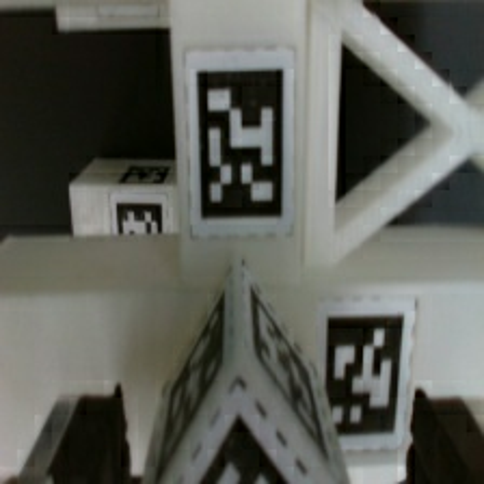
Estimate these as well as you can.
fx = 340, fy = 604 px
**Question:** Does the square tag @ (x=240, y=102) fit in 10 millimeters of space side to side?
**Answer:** No.

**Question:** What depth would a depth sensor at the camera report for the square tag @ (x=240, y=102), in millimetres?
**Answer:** 79

